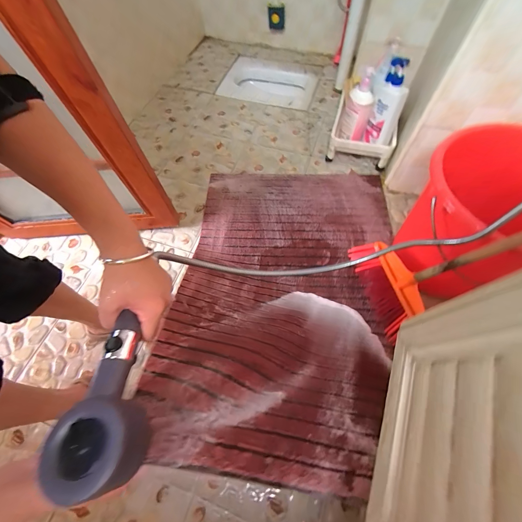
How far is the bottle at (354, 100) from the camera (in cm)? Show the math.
Endpoints: (368, 67), (349, 140)
Physical size ≈ 28.6 cm
Size in the image = √((368 - 349)² + (140 - 67)²) = 75 px
Focal length ≈ 250 px
Distance from the camera = focal length · physical size / size in the image = 250 · 28.6 / 75 = 95.3 cm
